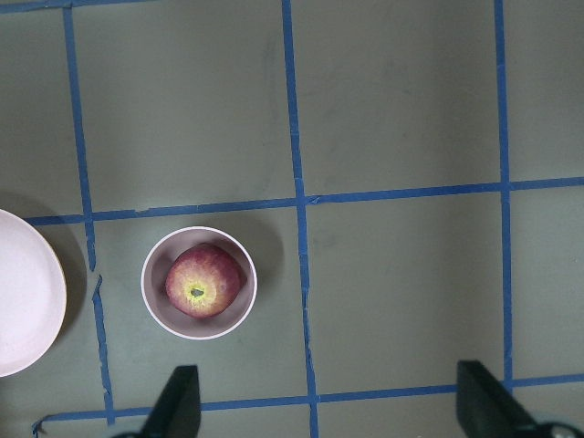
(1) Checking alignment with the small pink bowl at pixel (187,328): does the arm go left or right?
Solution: left
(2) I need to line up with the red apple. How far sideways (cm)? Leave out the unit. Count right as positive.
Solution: -10.8
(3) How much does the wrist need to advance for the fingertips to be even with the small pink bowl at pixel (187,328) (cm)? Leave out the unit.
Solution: 29.6
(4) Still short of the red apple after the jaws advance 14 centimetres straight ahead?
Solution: Yes.
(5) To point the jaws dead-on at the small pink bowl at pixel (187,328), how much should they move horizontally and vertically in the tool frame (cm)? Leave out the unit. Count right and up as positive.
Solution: (-13.2, -9.2)
